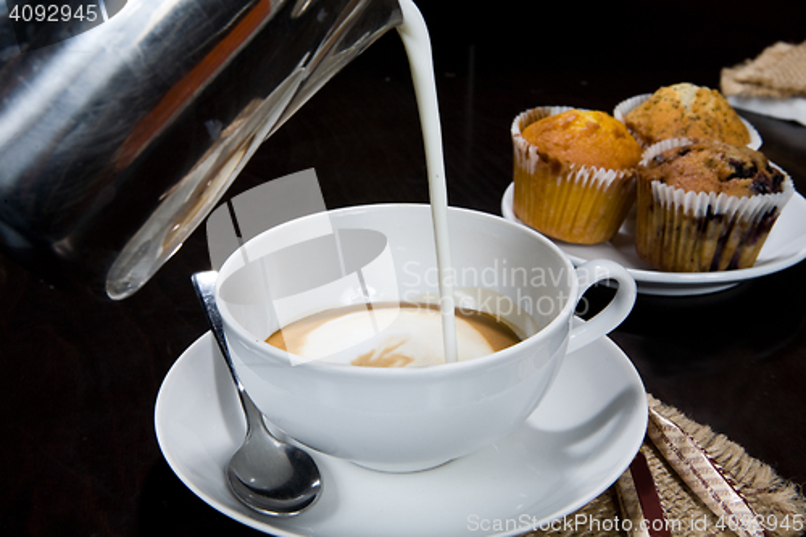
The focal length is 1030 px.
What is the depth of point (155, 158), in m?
0.240
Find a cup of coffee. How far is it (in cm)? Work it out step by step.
Pixel: (387, 331)
Edges: (226, 334), (629, 312)
Apparent size = √((629 - 226)² + (334 - 312)²) = 404 px
Actual size ≈ 13.5 cm
Depth = focal length × actual size / apparent size = 1030 × 13.5 / 404 = 34.4 cm
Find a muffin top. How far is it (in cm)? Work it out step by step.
Pixel: (713, 170)
Edges: (642, 163), (782, 174)
Apparent size = √((782 - 642)² + (174 - 163)²) = 140 px
Actual size ≈ 6.2 cm
Depth = focal length × actual size / apparent size = 1030 × 6.2 / 140 = 45.6 cm
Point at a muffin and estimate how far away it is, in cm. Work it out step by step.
Pixel: (706, 205)
Edges: (637, 223), (790, 184)
Apparent size = √((790 - 637)² + (223 - 184)²) = 158 px
Actual size ≈ 6.8 cm
Depth = focal length × actual size / apparent size = 1030 × 6.8 / 158 = 44.3 cm
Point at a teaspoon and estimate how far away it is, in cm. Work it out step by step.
Pixel: (260, 449)
Edges: (195, 274), (289, 513)
Apparent size = √((289 - 195)² + (513 - 274)²) = 257 px
Actual size ≈ 7.6 cm
Depth = focal length × actual size / apparent size = 1030 × 7.6 / 257 = 30.5 cm
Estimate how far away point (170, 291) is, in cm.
41.9
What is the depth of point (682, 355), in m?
0.380
